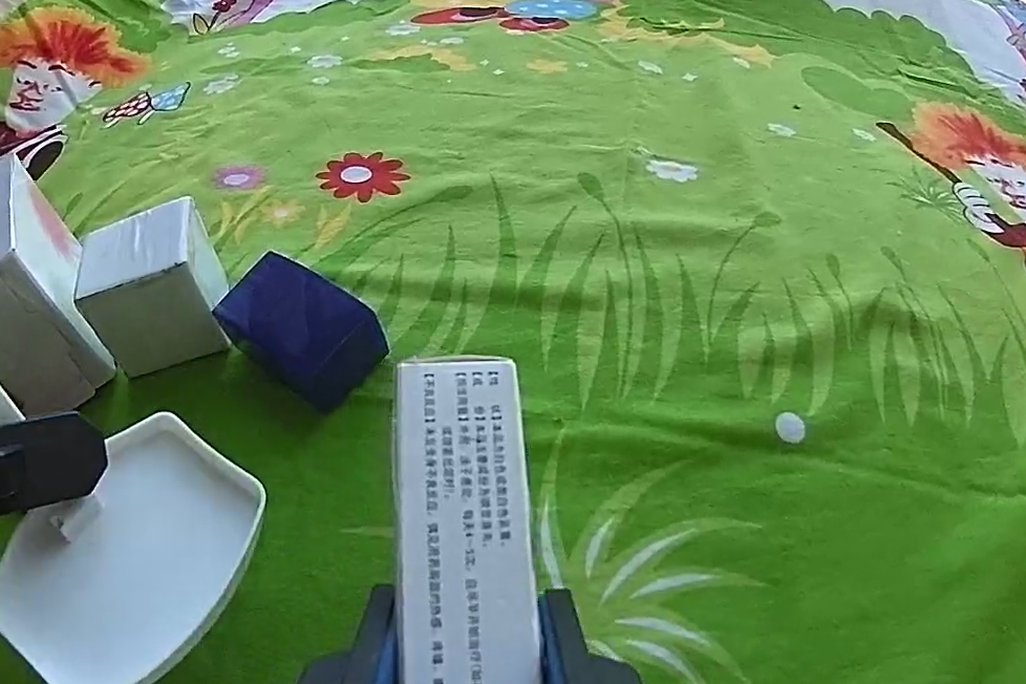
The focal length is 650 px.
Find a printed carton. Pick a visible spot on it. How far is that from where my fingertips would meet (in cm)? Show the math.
Where the fingertips would meet: at (479, 613), depth ≈ 12.9 cm
Printed carton: at (464, 551), depth ≈ 11.1 cm
Forward = object depth − fingertip depth = 11.1 − 12.9 = -1.8 cm
Right of the fingertips ≈ -0.3 cm
Down from the fingertips ≈ -1.6 cm
Distance = √(forward² + right² + down²) = √((-1.8)² + (-0.3)² + (-1.6)²) = 2.4 cm
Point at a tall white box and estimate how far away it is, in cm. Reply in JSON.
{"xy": [8, 286], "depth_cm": 15.1}
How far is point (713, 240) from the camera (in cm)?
21.5
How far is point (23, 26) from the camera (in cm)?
29.8
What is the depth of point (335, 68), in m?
0.307
